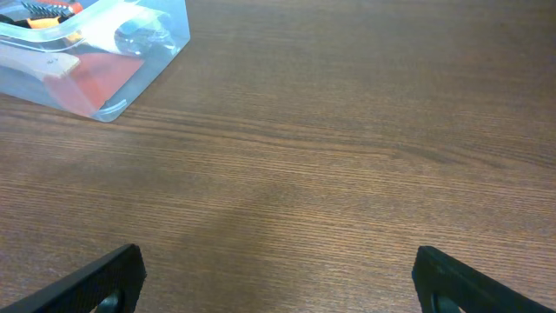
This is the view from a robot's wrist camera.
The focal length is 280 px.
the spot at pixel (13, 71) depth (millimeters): 260
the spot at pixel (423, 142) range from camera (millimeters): 273
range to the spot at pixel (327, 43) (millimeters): 373
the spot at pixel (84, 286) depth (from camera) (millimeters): 68
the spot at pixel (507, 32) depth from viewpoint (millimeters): 402
